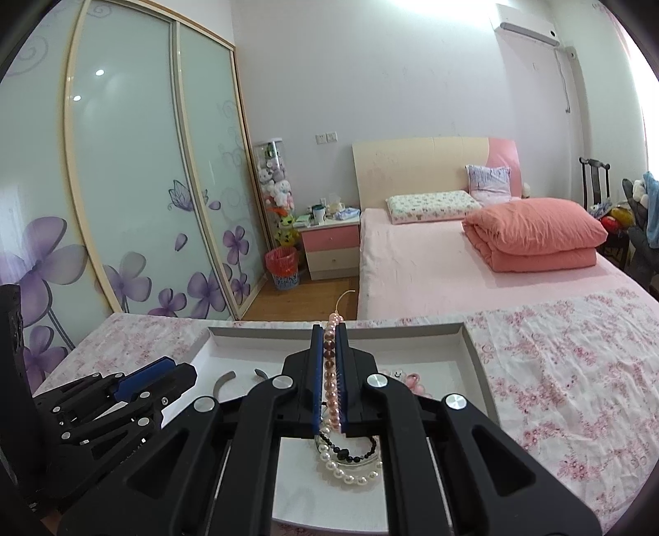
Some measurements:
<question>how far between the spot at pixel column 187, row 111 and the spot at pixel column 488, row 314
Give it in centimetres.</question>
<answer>175.7 cm</answer>
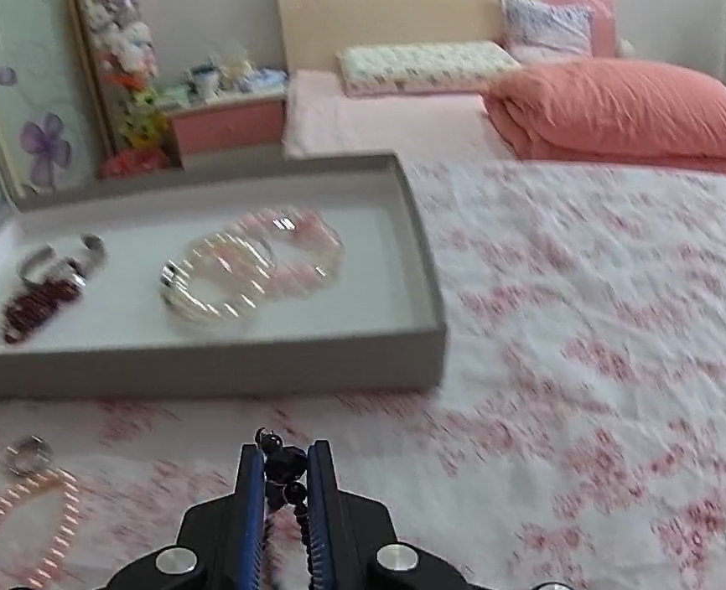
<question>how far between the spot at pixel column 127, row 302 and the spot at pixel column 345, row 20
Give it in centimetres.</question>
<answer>199.7 cm</answer>
